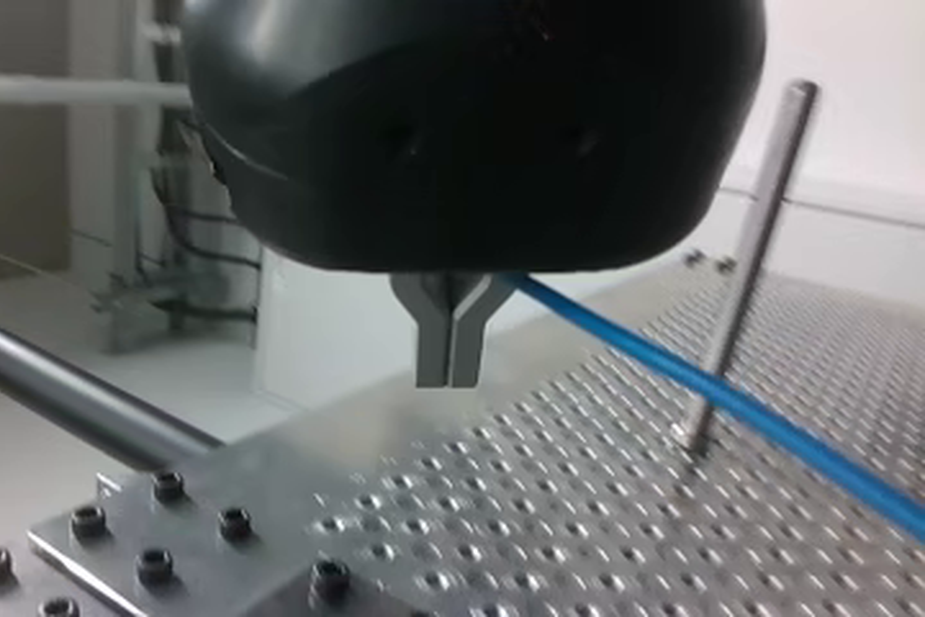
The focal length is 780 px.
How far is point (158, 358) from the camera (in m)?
2.039
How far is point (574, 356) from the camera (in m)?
0.443
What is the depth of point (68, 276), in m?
2.592
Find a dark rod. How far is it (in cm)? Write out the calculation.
Location: (109, 417)
Endpoints: (3, 392), (27, 346)
Span in the image = √((27 - 3)² + (392 - 346)²) = 52 px
Actual span ≈ 2.6 cm
Distance from the camera = focal length × actual span / span in the image = 780 × 2.6 / 52 = 39.0 cm
